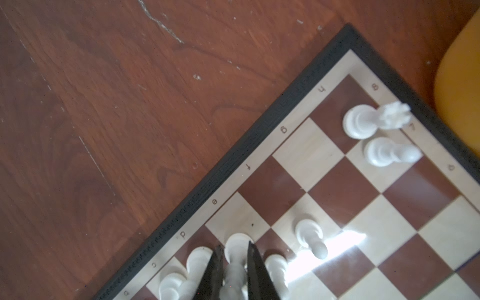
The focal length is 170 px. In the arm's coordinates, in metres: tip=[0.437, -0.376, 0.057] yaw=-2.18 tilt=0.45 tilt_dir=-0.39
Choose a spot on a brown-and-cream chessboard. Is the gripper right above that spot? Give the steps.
Brown-and-cream chessboard: pixel (335, 192)
Spot straight below the gripper: (234, 253)
Offset right in the picture ≈ 0.064 m
Offset up in the picture ≈ 0.029 m
Picture right, in the arm's axes = (cos(yaw), sin(yaw)) = (cos(-2.18), sin(-2.18)) = (-0.572, -0.820)
Picture up, in the arm's axes = (-sin(yaw), cos(yaw)) = (0.820, -0.572)
Move = offset right * picture right + offset up * picture up = 0.064 * (-0.572, -0.820) + 0.029 * (0.820, -0.572) = (-0.013, -0.069) m
New position = tip + move = (0.437, -0.376) + (-0.013, -0.069) = (0.424, -0.445) m
Distance to move = sqrt((-0.013)^2 + (-0.069)^2) = 0.070 m
Lined up (within 0.02 m)? 0.070 >= 0.02, so no
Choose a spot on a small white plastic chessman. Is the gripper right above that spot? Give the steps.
Small white plastic chessman: pixel (235, 255)
Spot straight below the gripper: (234, 253)
Offset right in the picture ≈ 0.000 m
Offset up in the picture ≈ -0.006 m
Picture right, in the arm's axes = (cos(yaw), sin(yaw)) = (cos(-2.18), sin(-2.18)) = (-0.572, -0.820)
Picture up, in the arm's axes = (-sin(yaw), cos(yaw)) = (0.820, -0.572)
Move = offset right * picture right + offset up * picture up = 0.000 * (-0.572, -0.820) + (-0.006) * (0.820, -0.572) = (-0.005, 0.003) m
New position = tip + move = (0.437, -0.376) + (-0.005, 0.003) = (0.432, -0.373) m
Distance to move = sqrt((-0.005)^2 + 0.003^2) = 0.006 m
Lined up (within 0.02 m)? 0.006 < 0.02, so yes
